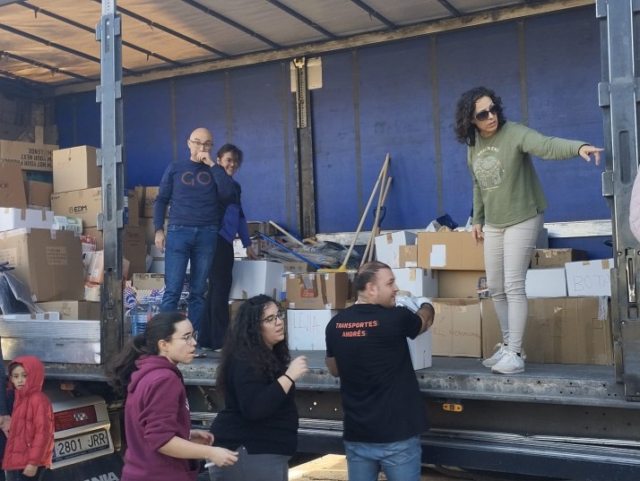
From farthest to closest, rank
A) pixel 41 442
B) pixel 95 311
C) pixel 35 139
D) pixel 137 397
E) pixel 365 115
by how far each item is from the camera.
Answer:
pixel 35 139 → pixel 365 115 → pixel 95 311 → pixel 41 442 → pixel 137 397

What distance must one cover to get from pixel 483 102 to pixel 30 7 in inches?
165

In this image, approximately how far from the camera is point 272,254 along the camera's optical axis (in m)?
7.38

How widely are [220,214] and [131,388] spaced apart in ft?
8.14

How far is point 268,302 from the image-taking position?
370 cm

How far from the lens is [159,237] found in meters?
5.57

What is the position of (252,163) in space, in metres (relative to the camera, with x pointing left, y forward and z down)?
(0.71, 8.45, -0.81)

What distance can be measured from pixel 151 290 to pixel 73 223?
63.4 inches

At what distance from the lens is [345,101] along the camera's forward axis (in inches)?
315

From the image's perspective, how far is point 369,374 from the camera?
3833 mm

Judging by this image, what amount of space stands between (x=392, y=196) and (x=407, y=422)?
4158 millimetres

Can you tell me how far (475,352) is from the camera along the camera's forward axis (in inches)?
194

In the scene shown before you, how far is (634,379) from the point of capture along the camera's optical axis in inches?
135

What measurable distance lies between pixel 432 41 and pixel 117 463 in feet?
15.2

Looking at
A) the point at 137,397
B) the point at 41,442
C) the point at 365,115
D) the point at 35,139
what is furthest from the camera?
the point at 35,139

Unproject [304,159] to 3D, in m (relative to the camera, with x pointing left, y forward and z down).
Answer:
(0.16, 8.18, -0.83)

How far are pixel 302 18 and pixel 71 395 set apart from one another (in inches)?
151

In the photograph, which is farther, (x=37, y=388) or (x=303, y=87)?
(x=303, y=87)

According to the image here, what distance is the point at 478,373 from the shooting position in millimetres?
3970

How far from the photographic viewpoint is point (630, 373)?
343 centimetres

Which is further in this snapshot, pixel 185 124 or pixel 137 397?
pixel 185 124

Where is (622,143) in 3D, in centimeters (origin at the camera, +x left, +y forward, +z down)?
(-135, 354, -43)
